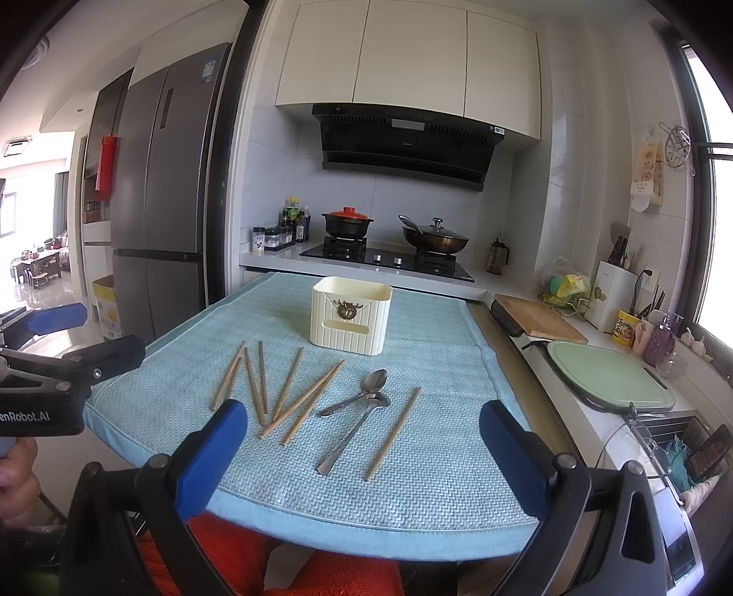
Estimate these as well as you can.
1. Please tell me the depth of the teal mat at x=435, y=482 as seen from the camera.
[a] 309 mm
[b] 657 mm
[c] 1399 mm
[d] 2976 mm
a
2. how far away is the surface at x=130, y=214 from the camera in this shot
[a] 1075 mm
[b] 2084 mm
a
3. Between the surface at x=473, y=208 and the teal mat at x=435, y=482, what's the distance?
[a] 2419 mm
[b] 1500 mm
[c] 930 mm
b
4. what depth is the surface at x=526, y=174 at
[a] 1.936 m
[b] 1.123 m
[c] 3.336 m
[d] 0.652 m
b
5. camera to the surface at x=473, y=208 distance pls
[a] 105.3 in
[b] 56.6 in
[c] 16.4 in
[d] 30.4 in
b
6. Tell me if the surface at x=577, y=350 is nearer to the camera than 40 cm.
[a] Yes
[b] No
b
